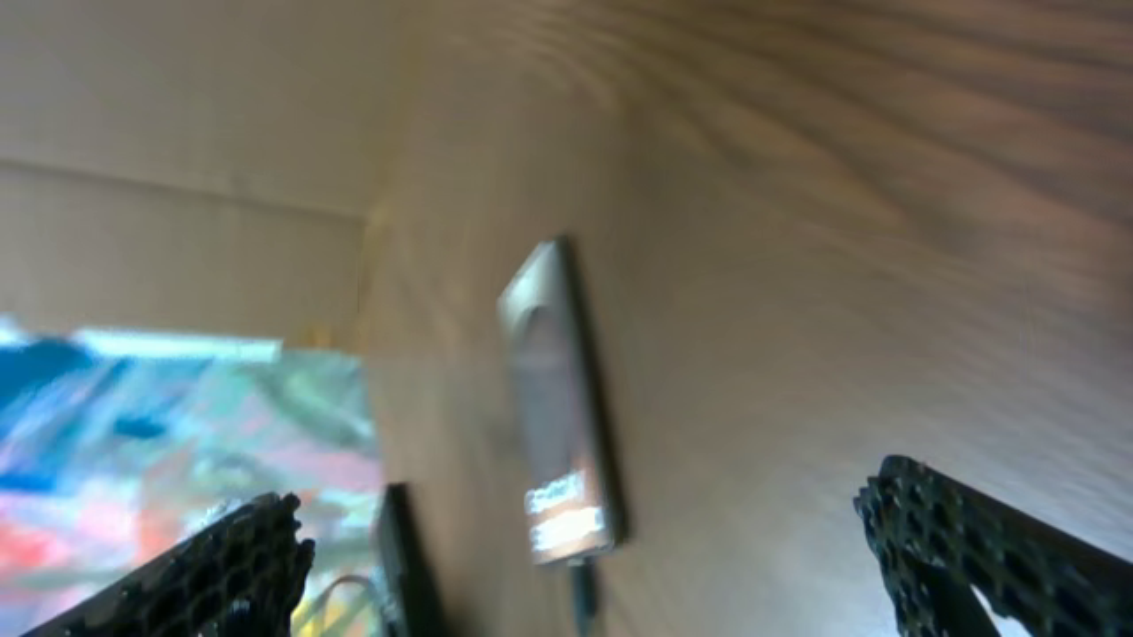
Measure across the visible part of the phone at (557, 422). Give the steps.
Actual size ≈ 16.1 cm
Edge pixels: (529, 257), (580, 557)
Apparent size = √((580 - 529)² + (557 - 257)²) = 304 px
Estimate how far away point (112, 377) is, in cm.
78.7
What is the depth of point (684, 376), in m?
0.227
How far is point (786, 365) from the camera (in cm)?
18.4
